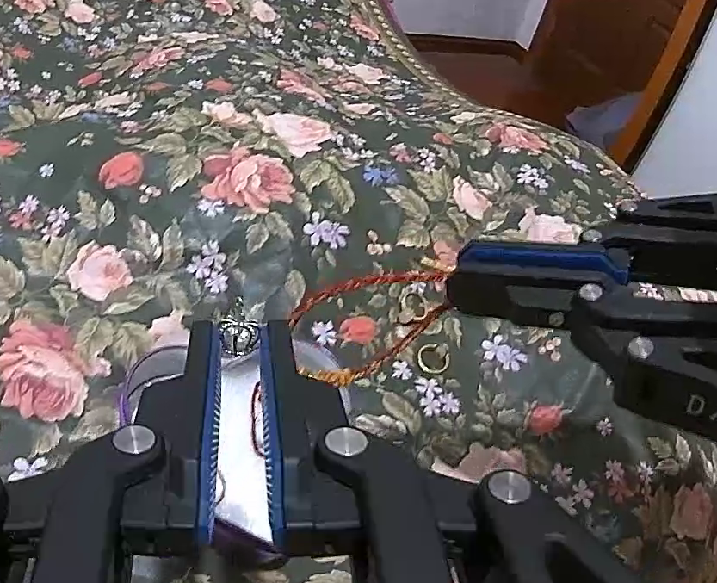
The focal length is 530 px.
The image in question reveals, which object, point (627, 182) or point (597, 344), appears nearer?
point (597, 344)

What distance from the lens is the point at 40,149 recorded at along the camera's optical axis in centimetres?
28.9

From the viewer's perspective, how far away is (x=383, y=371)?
292 mm

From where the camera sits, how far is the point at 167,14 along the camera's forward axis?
55.4cm

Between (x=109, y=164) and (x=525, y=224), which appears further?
(x=525, y=224)

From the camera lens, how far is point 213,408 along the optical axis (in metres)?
0.091

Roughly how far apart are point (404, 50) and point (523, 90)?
1.527 metres

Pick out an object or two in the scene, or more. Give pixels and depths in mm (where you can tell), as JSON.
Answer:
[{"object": "gold ring", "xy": [430, 357]}, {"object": "floral blanket", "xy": [155, 132], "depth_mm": 317}, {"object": "small silver pendant", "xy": [239, 334]}]

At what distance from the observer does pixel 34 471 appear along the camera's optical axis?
0.618ft

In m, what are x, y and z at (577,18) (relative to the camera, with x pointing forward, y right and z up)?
(1.912, 0.995, 1.087)

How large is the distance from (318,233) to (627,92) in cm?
198.2

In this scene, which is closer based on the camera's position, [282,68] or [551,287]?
[551,287]

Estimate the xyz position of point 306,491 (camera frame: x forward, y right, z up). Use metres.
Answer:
(0.078, -0.007, -0.031)

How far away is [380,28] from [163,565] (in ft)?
2.733

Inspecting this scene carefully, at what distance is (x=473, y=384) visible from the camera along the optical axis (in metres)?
0.307

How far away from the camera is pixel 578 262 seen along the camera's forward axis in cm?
16.3

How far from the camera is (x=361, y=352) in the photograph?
0.975 feet

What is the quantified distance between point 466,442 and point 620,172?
348mm
